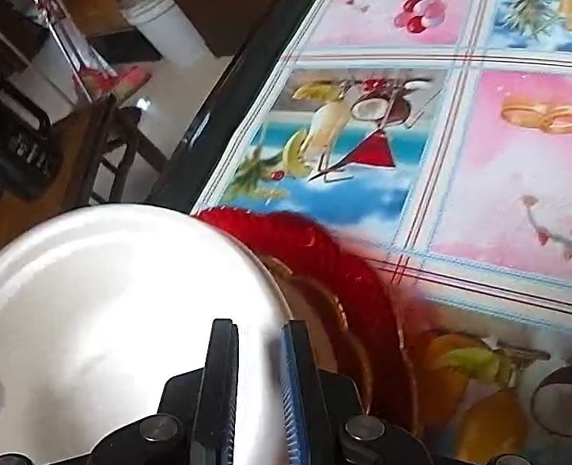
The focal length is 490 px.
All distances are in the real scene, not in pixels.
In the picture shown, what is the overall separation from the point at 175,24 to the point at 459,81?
5.712ft

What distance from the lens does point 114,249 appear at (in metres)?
0.187

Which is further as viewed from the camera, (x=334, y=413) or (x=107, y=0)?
(x=107, y=0)

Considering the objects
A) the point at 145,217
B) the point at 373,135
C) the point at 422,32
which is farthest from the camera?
the point at 422,32

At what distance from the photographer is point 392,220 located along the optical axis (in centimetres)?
25.2

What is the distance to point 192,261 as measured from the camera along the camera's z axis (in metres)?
0.170

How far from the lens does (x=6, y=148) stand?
0.901 meters

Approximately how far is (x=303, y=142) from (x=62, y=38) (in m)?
1.935

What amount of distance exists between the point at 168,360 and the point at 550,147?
0.212m

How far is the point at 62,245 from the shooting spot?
0.187 meters

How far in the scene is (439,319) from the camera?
214 millimetres

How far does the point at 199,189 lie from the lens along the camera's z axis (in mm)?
332

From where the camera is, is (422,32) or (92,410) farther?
(422,32)

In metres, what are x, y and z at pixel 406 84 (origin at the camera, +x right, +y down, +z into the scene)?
(0.078, -0.094, 0.296)

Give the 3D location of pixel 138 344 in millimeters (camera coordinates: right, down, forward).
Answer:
(-60, 46, 190)

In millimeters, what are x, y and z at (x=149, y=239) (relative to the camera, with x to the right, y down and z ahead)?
(-51, 3, 180)

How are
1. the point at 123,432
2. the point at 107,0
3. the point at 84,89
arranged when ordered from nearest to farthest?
1. the point at 123,432
2. the point at 107,0
3. the point at 84,89

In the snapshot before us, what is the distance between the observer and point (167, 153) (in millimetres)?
1662

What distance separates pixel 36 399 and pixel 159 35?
1898 millimetres

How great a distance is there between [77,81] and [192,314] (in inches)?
93.94

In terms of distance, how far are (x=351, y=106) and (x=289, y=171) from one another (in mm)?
60

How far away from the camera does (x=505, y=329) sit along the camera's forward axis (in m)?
0.197

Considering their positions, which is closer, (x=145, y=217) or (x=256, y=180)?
(x=145, y=217)
